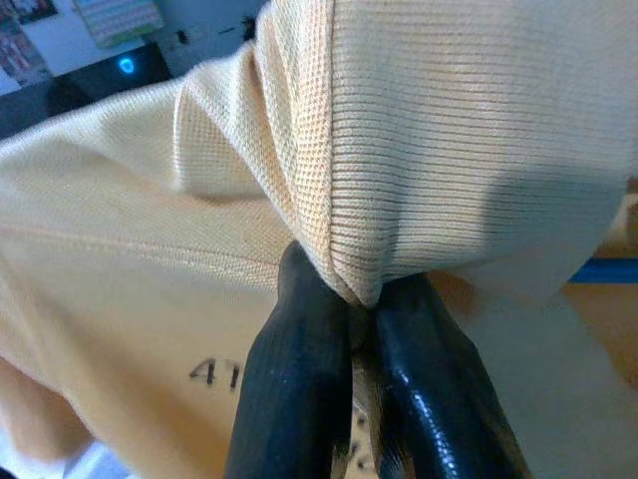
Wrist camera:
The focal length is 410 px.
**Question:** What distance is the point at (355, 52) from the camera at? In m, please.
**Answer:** 0.063 meters

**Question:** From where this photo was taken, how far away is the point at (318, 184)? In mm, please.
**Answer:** 64 millimeters

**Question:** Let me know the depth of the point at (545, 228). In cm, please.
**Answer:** 7.6 centimeters

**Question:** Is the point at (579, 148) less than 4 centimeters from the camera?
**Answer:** no

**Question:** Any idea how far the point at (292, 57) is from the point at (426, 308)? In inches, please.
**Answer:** 1.8 inches

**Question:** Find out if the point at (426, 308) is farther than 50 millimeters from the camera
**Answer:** yes

